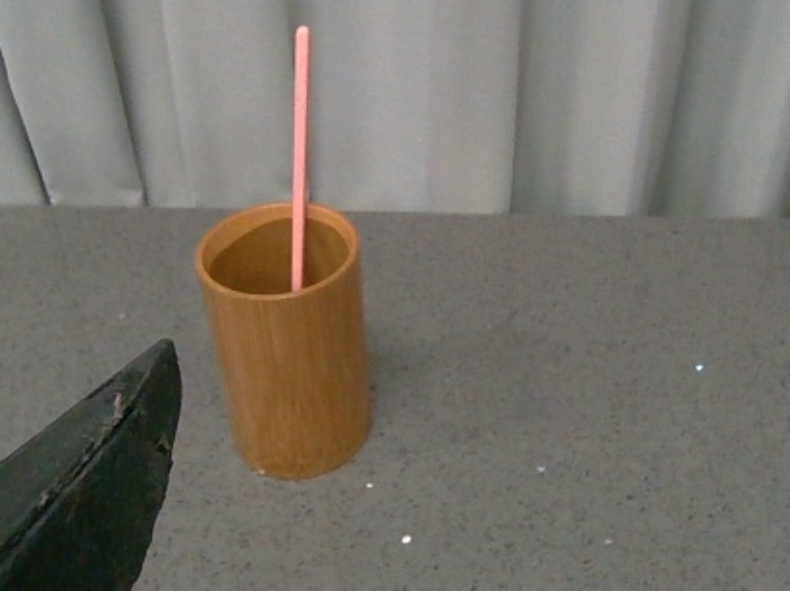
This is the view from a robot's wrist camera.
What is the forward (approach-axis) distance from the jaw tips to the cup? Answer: 20.4 cm.
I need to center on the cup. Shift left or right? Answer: Left.
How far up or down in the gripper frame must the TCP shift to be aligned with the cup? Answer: 18.9 cm down.
